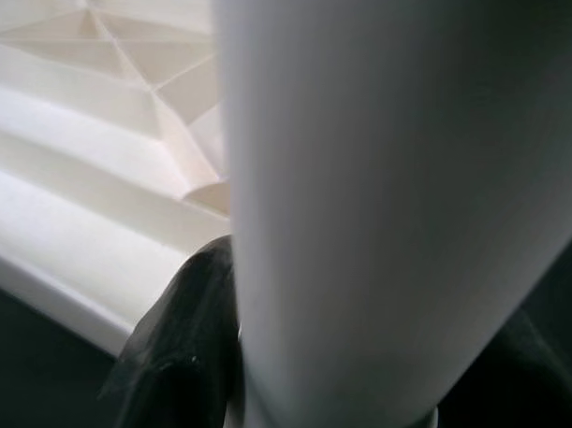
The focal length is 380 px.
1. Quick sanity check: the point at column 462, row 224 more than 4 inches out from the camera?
no
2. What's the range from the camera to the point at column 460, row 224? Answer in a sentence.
Measured from the camera, the point at column 460, row 224 is 2.5 inches away.
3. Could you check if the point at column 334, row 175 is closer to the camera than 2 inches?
no
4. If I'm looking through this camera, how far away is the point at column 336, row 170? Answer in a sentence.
Along the camera's viewing axis, the point at column 336, row 170 is 2.6 inches out.
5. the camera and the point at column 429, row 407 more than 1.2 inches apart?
yes
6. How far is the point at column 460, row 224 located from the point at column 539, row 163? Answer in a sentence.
The distance from the point at column 460, row 224 to the point at column 539, row 163 is 0.8 inches.
